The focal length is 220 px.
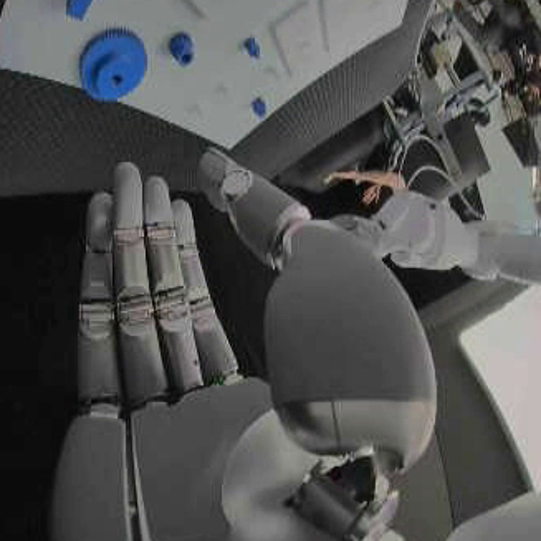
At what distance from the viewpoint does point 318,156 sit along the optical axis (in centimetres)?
137.1

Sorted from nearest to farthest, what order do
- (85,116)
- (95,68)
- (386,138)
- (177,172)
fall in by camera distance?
(95,68), (85,116), (177,172), (386,138)

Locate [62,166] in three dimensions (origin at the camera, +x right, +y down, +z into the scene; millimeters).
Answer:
(-254, -101, 183)

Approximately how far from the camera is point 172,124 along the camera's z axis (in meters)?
0.263

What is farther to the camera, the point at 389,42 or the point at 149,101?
the point at 389,42

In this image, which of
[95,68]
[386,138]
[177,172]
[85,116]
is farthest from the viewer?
[386,138]

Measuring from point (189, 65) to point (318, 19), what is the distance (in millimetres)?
164

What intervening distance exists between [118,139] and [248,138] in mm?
268

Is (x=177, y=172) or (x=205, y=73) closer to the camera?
(x=205, y=73)

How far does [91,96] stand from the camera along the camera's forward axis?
0.145 m

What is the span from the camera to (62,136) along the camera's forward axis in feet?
0.500

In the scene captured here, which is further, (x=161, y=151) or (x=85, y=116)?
(x=161, y=151)

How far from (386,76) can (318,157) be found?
966 millimetres

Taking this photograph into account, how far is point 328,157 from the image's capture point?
137.3 centimetres

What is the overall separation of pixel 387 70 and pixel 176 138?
501 mm

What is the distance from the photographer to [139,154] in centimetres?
27.3

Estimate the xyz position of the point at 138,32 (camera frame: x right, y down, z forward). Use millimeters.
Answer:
(-106, -160, 120)

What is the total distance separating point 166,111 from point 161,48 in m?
0.083

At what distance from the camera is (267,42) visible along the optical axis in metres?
0.211

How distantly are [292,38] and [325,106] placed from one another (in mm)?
277

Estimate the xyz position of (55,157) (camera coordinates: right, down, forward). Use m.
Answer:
(-0.247, -0.103, 0.166)

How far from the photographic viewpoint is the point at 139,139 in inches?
9.66

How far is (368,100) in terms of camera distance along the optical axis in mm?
537
